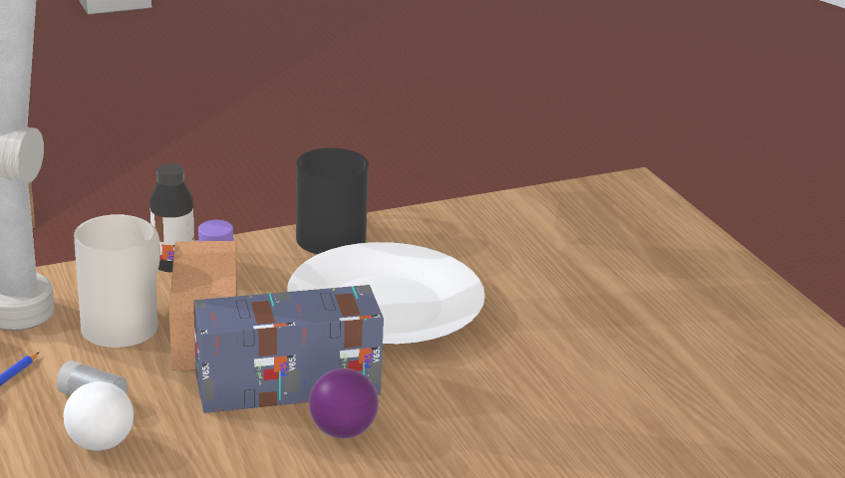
Input: Compute the norm of the vector from the spot at (741, 71) to the box at (283, 345). (Unit: m) Number only.
Output: 3.04
Input: What's the camera's distance to the box at (283, 345)? (Unit: m) Number only.
Output: 1.47
Input: I'd like to know the distance between the bottle at (171, 211) and the ball at (343, 403). (Unit: m) Number only.
Output: 0.38
Input: Which one's nearer, the spot at (411, 122) or the ball at (343, 403)?
Output: ball at (343, 403)
Input: the spot at (92, 411) further from lens than the bottle at (171, 211)
Reply YES or NO.
Output: NO
